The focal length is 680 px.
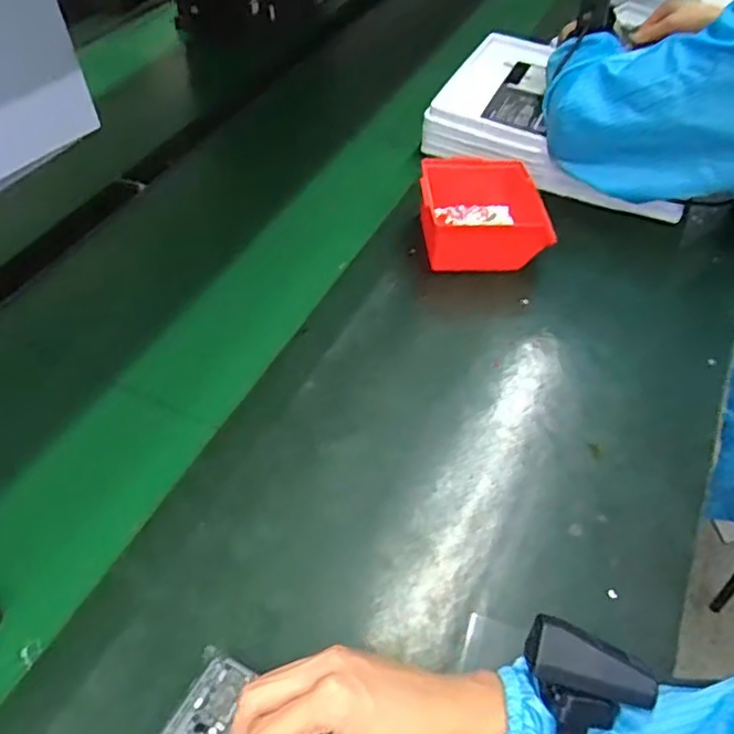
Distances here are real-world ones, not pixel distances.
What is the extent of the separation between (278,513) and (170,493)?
8.7 centimetres

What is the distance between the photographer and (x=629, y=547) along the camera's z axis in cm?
53.3

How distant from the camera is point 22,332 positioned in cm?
70.3

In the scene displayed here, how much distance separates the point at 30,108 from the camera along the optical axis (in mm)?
702

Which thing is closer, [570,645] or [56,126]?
[570,645]

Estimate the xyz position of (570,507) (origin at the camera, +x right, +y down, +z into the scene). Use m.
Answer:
(0.166, 0.115, 0.553)

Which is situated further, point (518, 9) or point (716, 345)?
point (518, 9)

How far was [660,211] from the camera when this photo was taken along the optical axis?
82.3cm

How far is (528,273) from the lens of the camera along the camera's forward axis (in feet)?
2.450

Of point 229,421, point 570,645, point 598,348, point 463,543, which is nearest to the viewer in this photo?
point 570,645

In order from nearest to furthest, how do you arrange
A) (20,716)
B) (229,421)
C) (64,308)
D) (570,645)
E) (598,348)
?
(570,645) → (20,716) → (229,421) → (598,348) → (64,308)

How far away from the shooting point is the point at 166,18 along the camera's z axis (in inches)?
48.77

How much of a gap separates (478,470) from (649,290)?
0.311 metres

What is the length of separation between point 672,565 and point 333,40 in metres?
1.172

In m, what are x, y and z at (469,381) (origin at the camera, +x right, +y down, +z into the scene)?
(0.095, 0.014, 0.634)

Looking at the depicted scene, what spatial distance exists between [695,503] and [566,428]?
11.9 cm

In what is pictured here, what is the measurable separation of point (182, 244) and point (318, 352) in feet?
0.951

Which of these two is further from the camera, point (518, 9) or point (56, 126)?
point (518, 9)

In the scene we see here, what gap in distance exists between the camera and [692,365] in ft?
2.199

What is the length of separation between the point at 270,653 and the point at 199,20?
3.621 feet

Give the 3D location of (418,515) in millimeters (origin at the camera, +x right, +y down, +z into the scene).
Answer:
(41, 120, 547)

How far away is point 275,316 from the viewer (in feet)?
2.252

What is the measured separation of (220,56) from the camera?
1214mm
